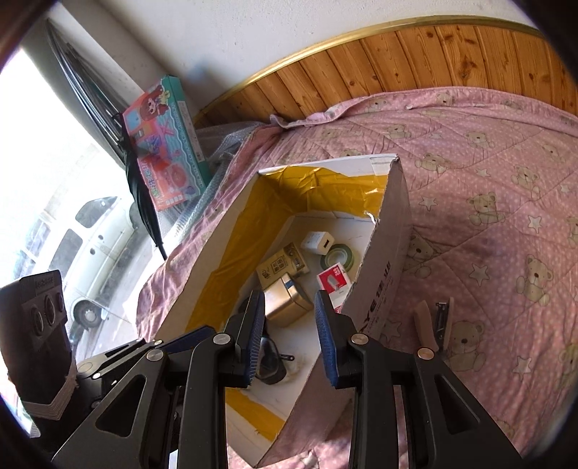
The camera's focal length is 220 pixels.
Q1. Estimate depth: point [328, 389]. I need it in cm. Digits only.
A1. 14.2

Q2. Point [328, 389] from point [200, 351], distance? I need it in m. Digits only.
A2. 0.123

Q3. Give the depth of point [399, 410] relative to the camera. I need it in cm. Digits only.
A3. 15.5

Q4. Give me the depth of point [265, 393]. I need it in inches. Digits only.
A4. 9.7

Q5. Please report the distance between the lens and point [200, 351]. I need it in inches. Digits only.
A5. 2.8

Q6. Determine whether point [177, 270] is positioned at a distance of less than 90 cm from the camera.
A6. yes

